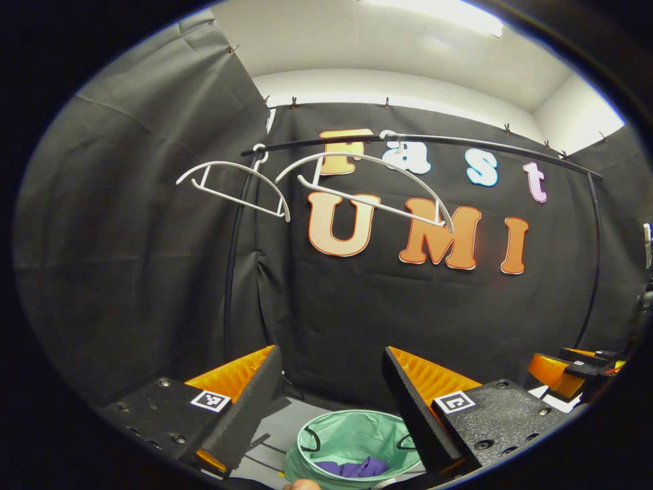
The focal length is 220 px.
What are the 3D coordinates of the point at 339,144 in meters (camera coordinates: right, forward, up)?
(0.059, 1.016, 0.590)

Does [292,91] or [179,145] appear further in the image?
[292,91]

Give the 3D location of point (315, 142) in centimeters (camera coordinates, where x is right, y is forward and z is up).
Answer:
(-3.1, 48.7, 28.9)

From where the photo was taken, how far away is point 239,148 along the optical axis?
89.1cm

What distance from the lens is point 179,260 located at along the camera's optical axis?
23.35 inches

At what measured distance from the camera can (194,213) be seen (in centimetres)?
65.7

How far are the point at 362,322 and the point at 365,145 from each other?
3.125ft

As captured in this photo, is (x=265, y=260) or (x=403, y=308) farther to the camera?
(x=265, y=260)

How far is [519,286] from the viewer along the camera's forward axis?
0.668 meters

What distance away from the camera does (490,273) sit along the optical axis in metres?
0.737

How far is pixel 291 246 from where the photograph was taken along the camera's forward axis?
1.042 metres

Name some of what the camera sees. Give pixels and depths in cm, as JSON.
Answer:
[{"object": "black rail", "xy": [445, 140], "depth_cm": 37.6}]

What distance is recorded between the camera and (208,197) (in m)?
0.730

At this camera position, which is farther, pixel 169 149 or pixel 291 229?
pixel 291 229

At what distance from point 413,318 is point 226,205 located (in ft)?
3.172

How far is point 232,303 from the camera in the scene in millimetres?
876

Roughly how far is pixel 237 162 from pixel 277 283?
2.283 ft

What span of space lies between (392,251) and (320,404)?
1038 millimetres
